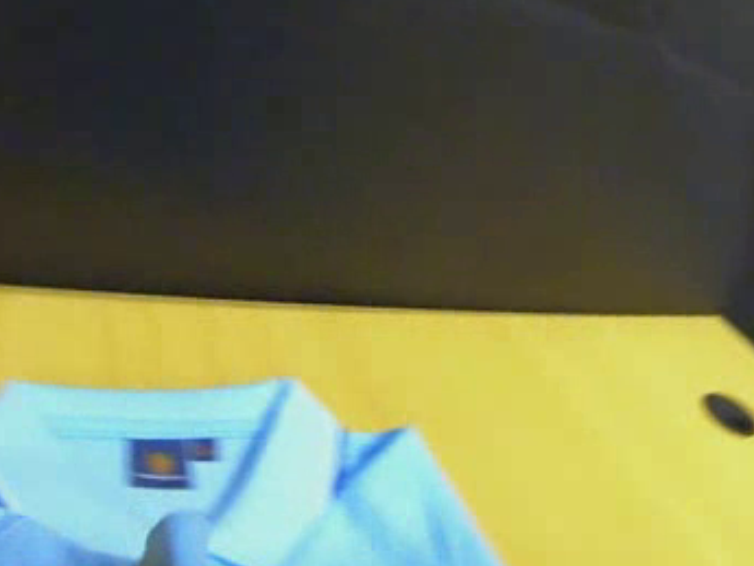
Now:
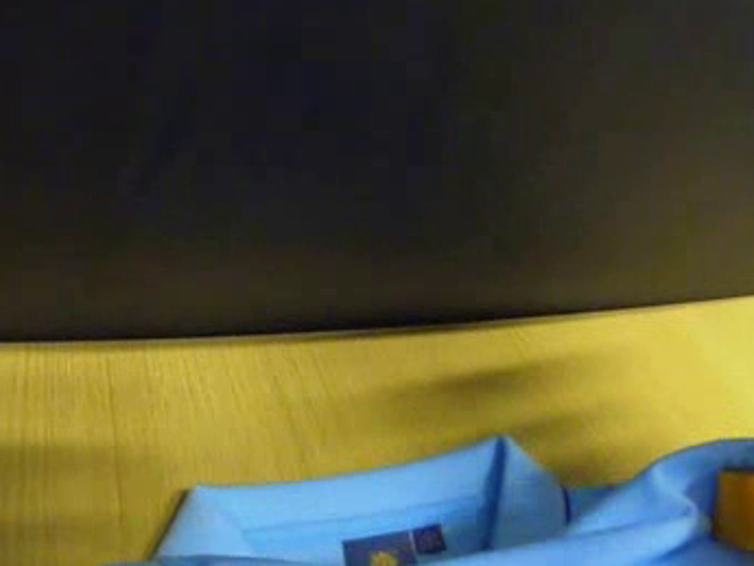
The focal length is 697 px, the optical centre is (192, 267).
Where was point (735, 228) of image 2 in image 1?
[552, 226]
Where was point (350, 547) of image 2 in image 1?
[134, 444]
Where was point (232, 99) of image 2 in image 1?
[46, 72]
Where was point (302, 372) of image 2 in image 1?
[135, 332]
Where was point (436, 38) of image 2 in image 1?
[194, 28]
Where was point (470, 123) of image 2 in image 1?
[238, 100]
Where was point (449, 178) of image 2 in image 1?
[229, 148]
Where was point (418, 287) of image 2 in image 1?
[228, 255]
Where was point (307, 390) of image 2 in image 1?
[136, 345]
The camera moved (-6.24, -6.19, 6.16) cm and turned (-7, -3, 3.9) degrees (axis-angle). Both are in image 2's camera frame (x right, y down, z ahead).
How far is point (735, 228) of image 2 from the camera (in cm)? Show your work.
In image 1: (552, 226)
Lens distortion: too large to triangulate
Depth by eye: about 28.7 cm
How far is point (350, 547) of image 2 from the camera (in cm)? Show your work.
In image 1: (134, 444)
Lens distortion: too large to triangulate
Depth by eye: about 24.4 cm
